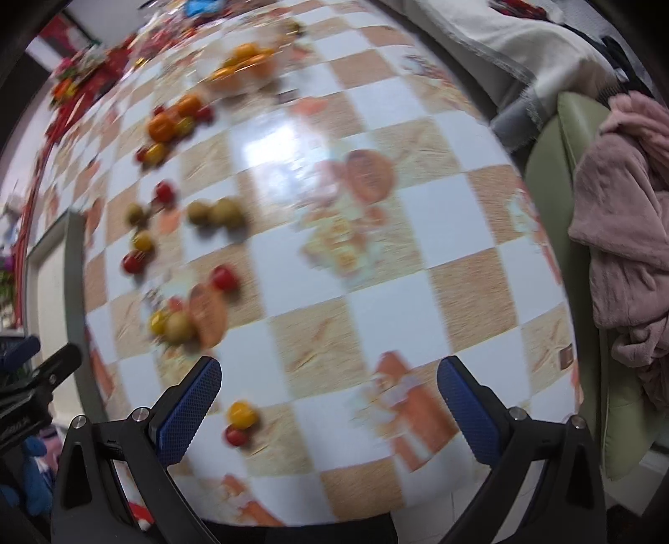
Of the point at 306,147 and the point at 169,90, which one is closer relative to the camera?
the point at 306,147

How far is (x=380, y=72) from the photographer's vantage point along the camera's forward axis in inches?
8.54

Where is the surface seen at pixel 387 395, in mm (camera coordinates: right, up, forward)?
(46, -85, 184)

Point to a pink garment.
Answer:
[627, 234]

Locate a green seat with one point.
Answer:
(556, 218)

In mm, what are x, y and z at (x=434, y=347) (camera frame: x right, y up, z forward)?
(82, -48, 184)

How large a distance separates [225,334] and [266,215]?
4.28 inches

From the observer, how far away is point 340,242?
0.20 meters

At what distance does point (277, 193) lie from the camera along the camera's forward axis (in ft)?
0.70

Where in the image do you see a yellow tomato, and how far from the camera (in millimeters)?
(241, 413), 180 millimeters

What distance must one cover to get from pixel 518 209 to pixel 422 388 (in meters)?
0.18

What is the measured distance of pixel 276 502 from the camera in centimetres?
17.9

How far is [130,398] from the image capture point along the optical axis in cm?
21.0

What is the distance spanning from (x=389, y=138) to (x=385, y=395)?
22.5 cm

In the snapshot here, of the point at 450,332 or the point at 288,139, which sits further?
the point at 288,139

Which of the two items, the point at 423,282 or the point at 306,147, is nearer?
the point at 423,282

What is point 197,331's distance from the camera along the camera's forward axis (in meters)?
0.21

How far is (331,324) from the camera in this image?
19.6cm

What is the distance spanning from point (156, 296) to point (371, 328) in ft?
0.68

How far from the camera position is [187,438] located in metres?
0.07
